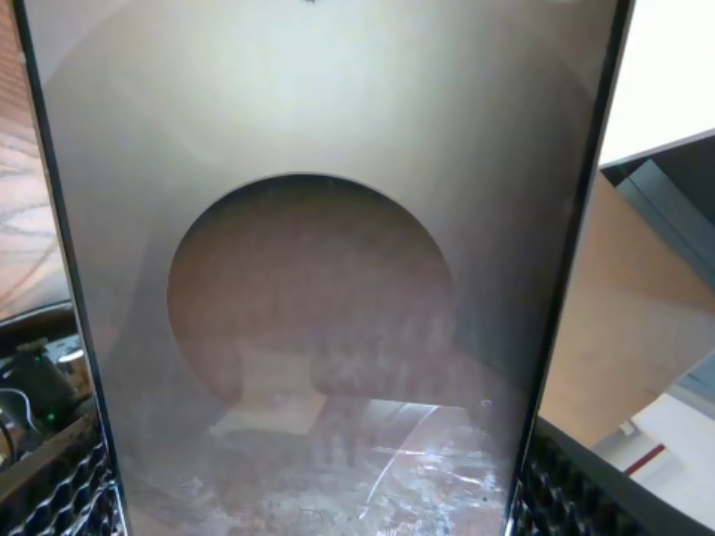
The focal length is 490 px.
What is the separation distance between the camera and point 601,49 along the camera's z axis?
0.214ft

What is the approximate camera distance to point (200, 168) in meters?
0.070

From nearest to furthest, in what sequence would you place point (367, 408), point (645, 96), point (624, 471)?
point (367, 408), point (645, 96), point (624, 471)

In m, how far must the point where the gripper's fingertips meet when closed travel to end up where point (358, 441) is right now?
0.009

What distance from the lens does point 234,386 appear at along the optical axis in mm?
84

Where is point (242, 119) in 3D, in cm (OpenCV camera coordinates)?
(-1.7, -2.1, 6.8)

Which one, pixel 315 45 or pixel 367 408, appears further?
pixel 367 408

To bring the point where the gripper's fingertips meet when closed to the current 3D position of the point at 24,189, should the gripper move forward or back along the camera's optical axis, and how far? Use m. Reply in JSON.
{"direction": "forward", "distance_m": 0.209}

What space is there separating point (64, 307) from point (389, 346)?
0.552 m

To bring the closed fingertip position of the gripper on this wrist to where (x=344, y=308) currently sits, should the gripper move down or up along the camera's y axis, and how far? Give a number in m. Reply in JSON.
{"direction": "up", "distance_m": 0.027}

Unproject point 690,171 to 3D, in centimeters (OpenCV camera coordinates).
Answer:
(61.5, -17.8, 92.9)

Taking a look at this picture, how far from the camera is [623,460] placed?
3.029 metres

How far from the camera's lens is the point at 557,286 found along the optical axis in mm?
77

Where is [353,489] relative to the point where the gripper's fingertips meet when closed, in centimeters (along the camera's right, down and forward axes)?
(0.6, 0.9, -0.2)

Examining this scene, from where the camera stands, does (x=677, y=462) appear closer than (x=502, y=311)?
No

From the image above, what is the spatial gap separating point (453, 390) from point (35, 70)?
81 mm

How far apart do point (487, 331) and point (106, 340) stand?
0.211 ft

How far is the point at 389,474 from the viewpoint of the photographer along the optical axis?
9.1 cm

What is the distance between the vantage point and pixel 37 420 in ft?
1.474

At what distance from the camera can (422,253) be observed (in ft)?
0.249

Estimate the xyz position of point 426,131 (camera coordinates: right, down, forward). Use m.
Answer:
(0.010, -0.019, 0.070)

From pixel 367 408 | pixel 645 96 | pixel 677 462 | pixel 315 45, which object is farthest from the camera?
pixel 677 462

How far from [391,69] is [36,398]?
52.4cm

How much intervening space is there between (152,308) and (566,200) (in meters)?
0.067

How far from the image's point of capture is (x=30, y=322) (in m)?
0.475

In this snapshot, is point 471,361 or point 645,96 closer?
point 471,361

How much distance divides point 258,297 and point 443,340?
0.103 feet
